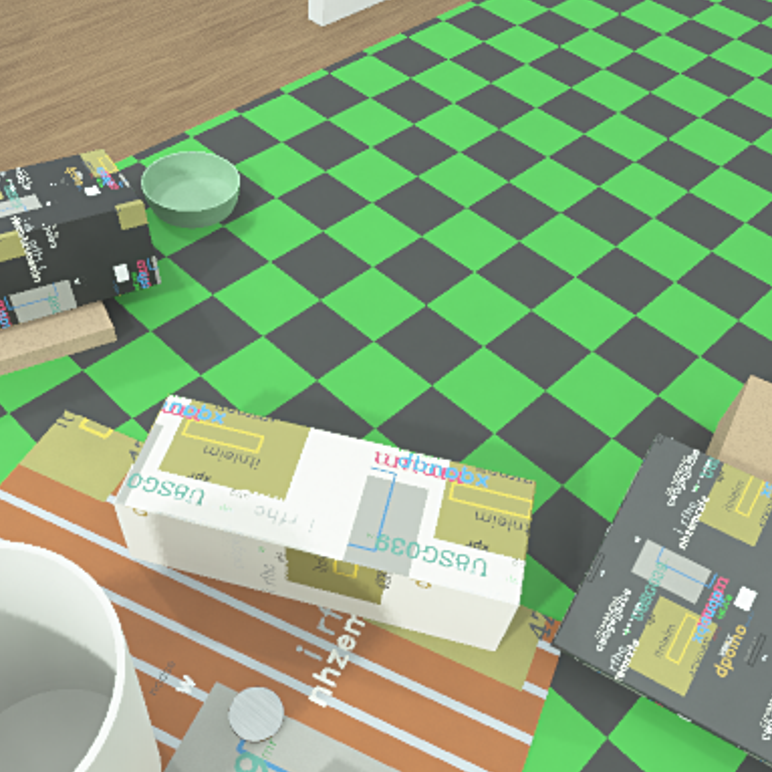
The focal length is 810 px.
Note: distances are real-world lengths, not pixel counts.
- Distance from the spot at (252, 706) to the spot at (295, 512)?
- ~79 mm
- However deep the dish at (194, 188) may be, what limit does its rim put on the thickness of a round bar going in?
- ~58 mm
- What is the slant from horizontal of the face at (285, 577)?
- ~90 degrees
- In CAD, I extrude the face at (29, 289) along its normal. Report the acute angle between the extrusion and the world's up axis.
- ~78 degrees
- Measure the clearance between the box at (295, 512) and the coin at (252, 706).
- ~41 mm
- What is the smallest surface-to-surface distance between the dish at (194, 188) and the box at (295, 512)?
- ~168 mm
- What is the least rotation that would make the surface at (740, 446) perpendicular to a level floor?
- ~90 degrees
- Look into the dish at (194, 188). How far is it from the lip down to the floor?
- ~13 mm
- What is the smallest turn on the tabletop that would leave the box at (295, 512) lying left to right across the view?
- ~13 degrees
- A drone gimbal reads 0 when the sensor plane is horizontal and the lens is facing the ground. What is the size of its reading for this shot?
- ~41 degrees
